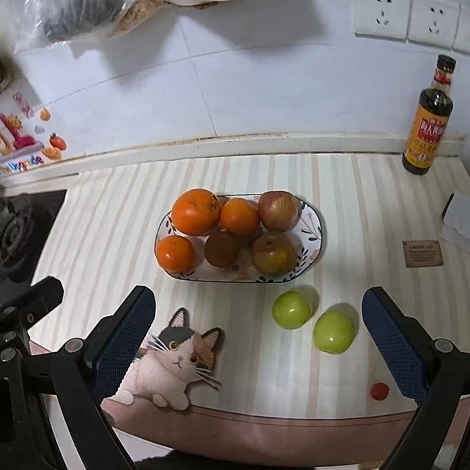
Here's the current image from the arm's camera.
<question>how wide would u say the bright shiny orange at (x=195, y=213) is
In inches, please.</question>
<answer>The bright shiny orange at (x=195, y=213): about 3.2 in.</answer>
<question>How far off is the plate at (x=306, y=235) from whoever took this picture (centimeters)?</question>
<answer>The depth is 41.6 cm.</answer>
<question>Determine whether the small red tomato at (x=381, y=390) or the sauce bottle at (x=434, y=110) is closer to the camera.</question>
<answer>Looks like the small red tomato.</answer>
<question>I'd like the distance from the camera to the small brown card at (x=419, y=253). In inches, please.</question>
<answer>Somewhere near 15.0 in.</answer>
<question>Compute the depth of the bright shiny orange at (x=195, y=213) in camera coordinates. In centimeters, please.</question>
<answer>It's roughly 39.5 cm from the lens.</answer>
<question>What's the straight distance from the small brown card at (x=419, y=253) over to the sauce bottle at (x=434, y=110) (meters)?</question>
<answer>Around 0.236 m, point to point.</answer>
